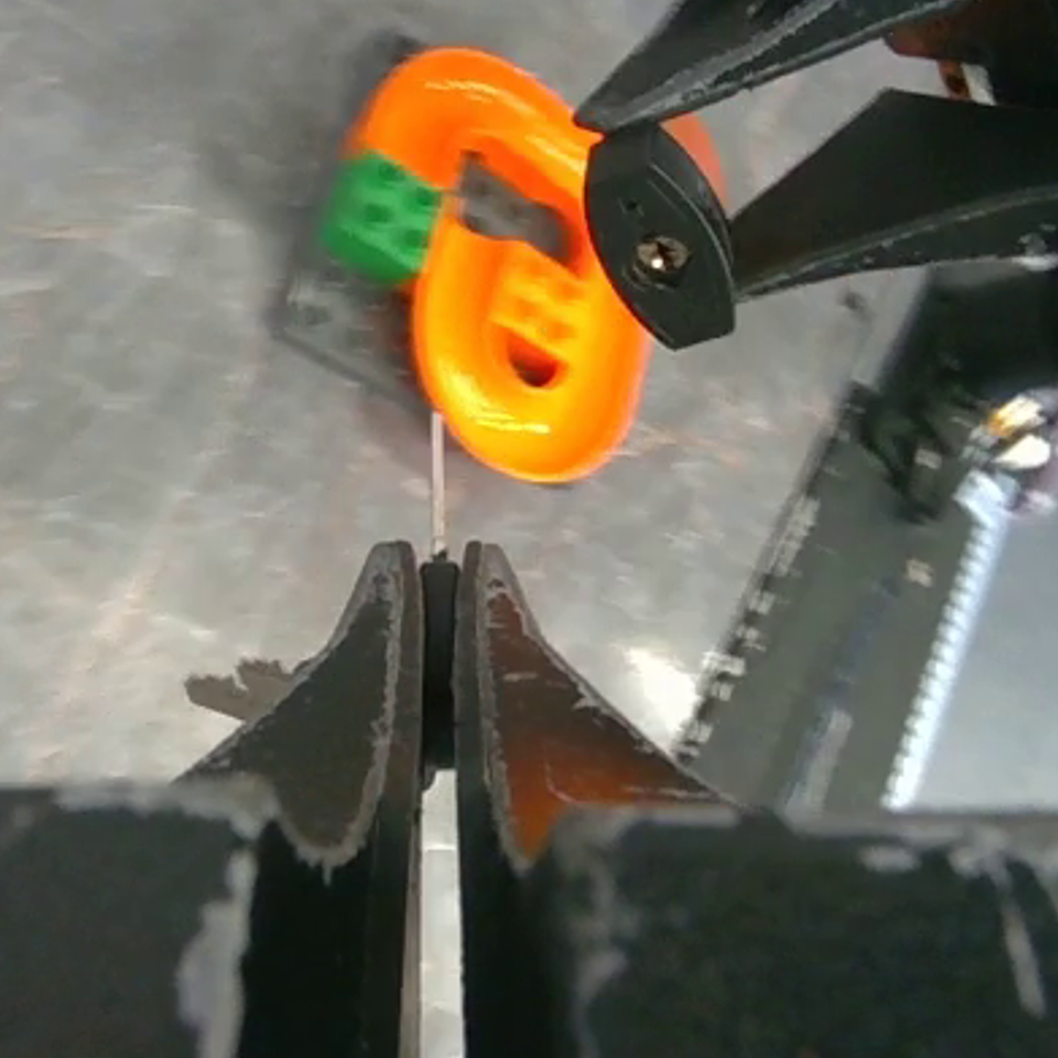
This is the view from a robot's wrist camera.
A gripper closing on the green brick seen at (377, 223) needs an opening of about 0.034m.
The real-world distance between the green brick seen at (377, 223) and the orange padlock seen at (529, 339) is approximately 0.067m.
